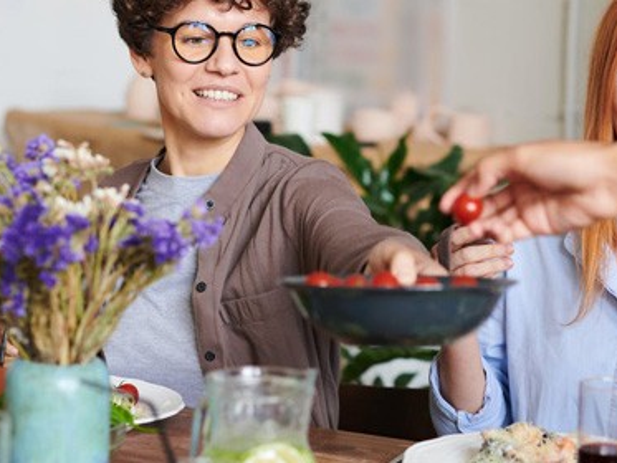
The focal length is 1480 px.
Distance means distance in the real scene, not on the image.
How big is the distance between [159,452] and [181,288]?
56 centimetres

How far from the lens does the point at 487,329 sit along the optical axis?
238 centimetres

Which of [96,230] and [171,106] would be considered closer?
[96,230]

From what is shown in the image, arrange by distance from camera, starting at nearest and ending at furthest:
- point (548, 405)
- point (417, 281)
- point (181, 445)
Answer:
point (417, 281) < point (181, 445) < point (548, 405)

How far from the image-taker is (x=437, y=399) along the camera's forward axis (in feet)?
7.43

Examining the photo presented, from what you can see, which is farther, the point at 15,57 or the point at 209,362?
the point at 15,57

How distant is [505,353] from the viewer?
2.39 meters

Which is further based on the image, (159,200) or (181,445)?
(159,200)

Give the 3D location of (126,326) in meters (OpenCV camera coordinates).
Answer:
(-0.30, 0.16, 2.43)

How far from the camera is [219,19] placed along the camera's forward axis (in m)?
2.44

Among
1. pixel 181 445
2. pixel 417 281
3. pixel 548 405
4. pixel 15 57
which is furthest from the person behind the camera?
pixel 15 57

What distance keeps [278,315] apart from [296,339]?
51 millimetres

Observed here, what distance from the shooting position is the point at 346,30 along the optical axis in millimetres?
5909

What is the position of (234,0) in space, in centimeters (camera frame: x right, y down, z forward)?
(-12, -38, 242)

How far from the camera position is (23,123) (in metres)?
4.97

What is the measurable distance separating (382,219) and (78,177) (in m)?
2.15

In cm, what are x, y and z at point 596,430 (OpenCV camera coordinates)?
(32, 22, 165)

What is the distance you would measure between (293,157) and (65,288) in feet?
3.13

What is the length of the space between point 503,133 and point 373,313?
451 cm

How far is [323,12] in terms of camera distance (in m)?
5.90

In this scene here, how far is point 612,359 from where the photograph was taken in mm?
2323

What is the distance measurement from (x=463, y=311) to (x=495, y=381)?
0.92 m

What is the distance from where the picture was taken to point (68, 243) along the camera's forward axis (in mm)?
1560
